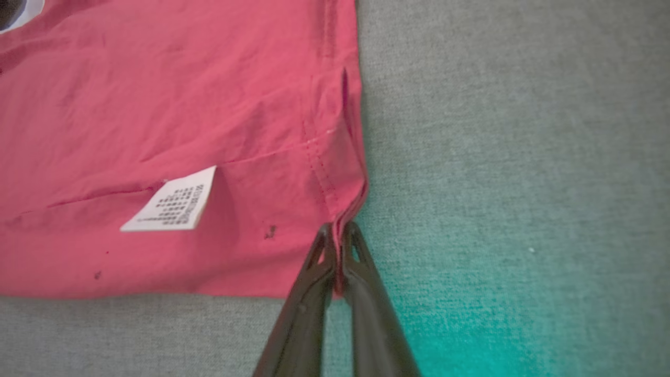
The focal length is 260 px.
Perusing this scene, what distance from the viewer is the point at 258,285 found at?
0.106m

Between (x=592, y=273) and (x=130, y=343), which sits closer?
(x=592, y=273)

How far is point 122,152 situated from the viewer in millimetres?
135

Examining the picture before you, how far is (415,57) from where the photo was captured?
0.375 ft

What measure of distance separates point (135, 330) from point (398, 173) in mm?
139

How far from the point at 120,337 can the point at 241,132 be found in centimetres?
11.4

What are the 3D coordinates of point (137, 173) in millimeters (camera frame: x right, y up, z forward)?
(-96, 18, 123)

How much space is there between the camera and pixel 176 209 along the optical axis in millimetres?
94

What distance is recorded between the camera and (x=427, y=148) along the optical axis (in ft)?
0.337

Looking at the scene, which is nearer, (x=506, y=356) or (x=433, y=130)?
(x=506, y=356)

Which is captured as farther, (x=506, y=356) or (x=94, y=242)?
(x=94, y=242)

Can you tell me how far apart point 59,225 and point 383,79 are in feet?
0.590

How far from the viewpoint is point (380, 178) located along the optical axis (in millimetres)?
104

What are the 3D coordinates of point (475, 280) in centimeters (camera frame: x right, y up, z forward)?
(4.9, -2.5, 8.9)

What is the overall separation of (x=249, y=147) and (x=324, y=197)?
0.040m

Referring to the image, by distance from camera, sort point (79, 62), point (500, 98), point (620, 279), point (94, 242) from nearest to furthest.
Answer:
point (620, 279) → point (500, 98) → point (94, 242) → point (79, 62)

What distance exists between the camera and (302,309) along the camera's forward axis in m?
0.067

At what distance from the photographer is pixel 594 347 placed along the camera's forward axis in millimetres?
76

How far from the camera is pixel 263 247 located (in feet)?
0.342

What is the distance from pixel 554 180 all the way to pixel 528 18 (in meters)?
0.076

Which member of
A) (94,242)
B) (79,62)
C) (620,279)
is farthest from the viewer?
(79,62)

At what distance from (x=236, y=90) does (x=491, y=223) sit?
126 millimetres

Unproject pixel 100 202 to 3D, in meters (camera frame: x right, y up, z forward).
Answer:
(-0.116, 0.003, 0.124)
